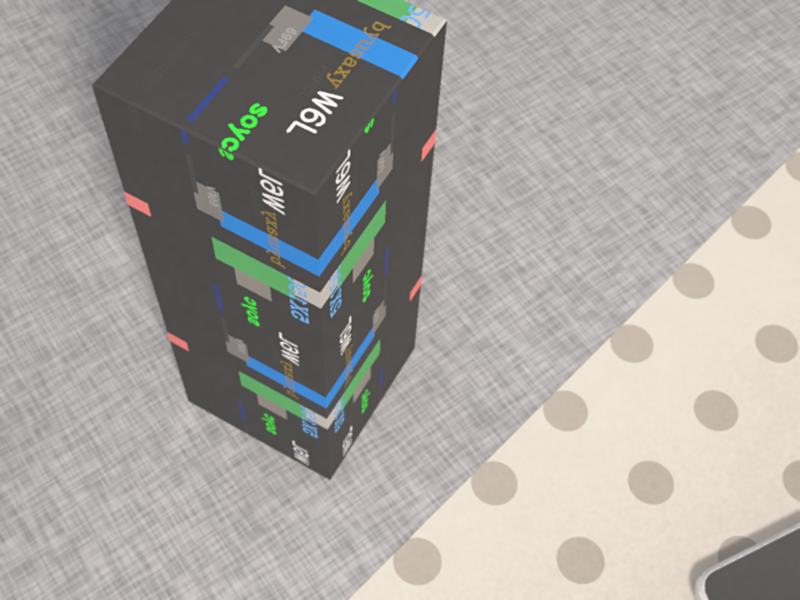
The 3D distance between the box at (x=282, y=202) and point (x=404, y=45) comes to 6 centimeters.
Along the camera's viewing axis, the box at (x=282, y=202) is 30 centimeters out.
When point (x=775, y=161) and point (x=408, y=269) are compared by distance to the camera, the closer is point (x=408, y=269).
